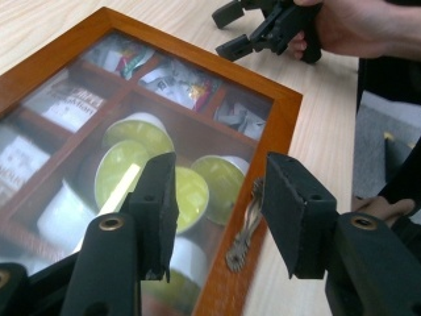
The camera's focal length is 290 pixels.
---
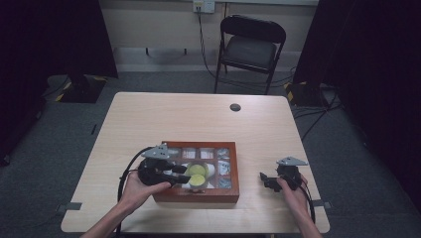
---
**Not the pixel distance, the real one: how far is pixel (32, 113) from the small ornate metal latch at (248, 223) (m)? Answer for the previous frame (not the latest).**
They're about 0.162 meters apart.

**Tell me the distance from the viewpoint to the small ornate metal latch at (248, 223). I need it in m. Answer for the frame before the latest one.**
0.164 meters.

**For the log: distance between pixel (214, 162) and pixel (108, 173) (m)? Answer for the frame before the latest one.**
About 0.072 meters.

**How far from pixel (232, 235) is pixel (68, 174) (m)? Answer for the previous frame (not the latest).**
Estimated: 0.108 meters.

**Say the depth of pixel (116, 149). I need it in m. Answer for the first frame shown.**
Its depth is about 0.191 meters.

